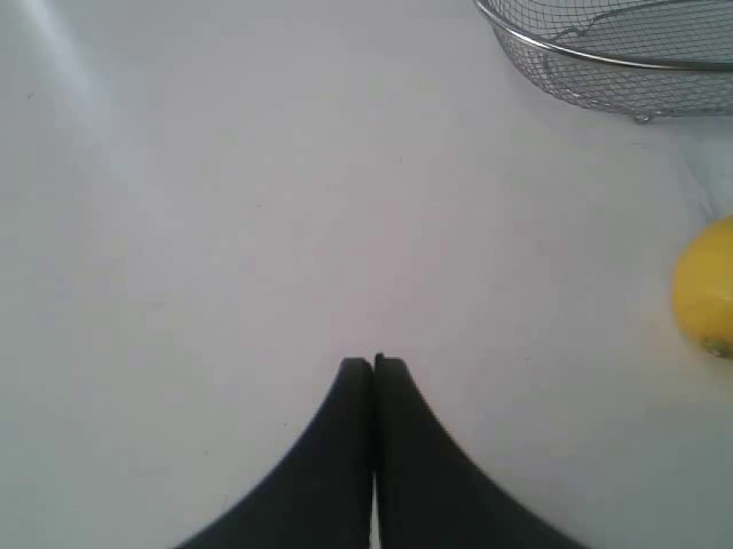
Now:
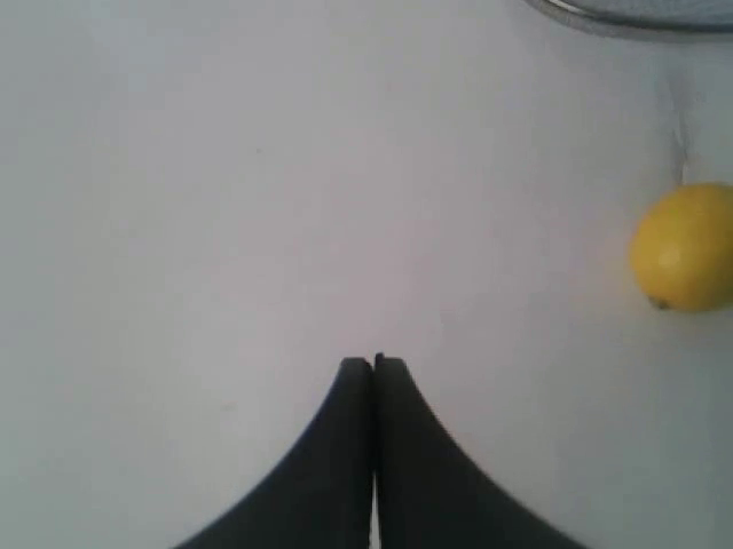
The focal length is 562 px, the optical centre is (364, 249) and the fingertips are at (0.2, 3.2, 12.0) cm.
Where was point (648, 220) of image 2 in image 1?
[688, 253]
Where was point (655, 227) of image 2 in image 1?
[697, 259]
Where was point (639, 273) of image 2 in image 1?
[680, 311]
